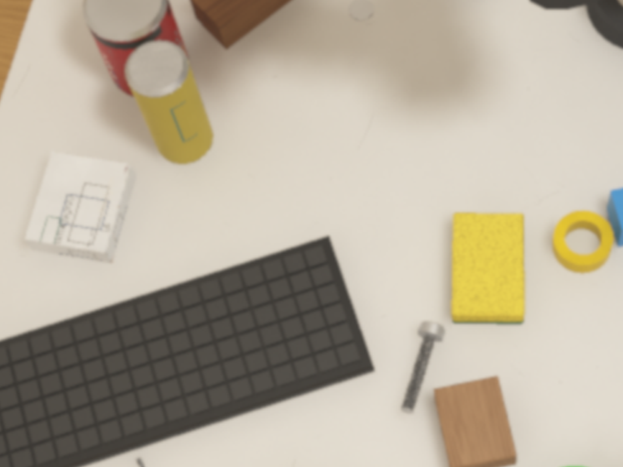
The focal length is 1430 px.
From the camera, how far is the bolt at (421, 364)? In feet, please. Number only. 3.9
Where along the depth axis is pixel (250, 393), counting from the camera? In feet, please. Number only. 3.9
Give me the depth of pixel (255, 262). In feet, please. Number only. 4.1
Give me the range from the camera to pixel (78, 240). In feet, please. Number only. 4.2
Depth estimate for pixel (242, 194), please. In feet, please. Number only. 4.3
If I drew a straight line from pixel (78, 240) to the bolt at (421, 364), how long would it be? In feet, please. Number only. 1.1
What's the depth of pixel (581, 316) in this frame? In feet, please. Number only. 4.0
